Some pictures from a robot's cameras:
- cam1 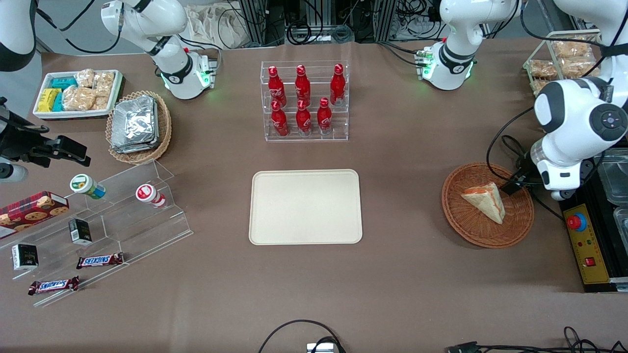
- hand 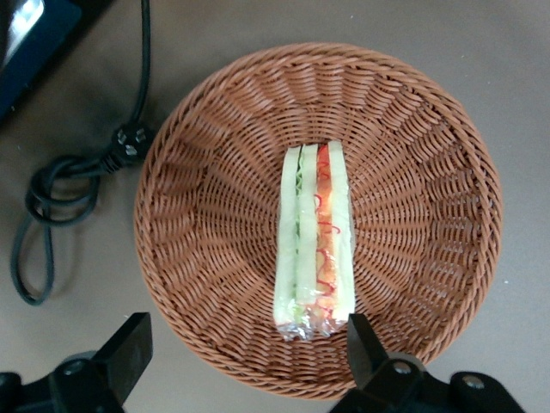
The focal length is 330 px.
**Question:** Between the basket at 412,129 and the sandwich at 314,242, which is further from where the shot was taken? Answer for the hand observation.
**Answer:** The farther one is the basket.

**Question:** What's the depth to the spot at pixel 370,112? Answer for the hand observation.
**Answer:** Around 289 millimeters.

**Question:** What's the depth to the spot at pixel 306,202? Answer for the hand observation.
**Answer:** It's 246 millimeters away.

